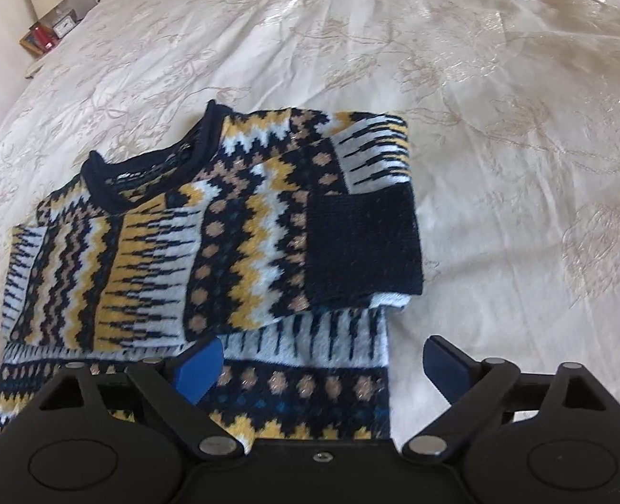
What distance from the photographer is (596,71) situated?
0.188m

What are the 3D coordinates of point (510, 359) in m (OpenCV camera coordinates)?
(0.107, 0.057, 0.162)

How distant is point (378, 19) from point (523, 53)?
18.0cm

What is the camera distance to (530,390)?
74 mm

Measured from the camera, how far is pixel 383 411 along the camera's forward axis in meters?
0.167

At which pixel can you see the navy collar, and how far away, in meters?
[148, 170], 0.324 meters

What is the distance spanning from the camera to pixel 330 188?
0.782ft

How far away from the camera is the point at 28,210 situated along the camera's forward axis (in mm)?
372

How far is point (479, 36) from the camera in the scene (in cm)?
28.2

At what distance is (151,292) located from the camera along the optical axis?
9.27 inches

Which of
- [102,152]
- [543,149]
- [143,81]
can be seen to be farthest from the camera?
[143,81]

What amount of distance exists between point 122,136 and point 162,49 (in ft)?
0.719

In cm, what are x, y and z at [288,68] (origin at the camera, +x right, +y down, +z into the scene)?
(-2.4, -18.9, 33.1)

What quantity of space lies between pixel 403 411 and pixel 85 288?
0.264 m

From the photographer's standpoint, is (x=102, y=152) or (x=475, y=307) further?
(x=102, y=152)

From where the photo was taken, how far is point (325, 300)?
198 millimetres

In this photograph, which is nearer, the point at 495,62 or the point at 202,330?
the point at 202,330

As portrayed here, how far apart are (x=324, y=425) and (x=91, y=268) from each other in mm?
232
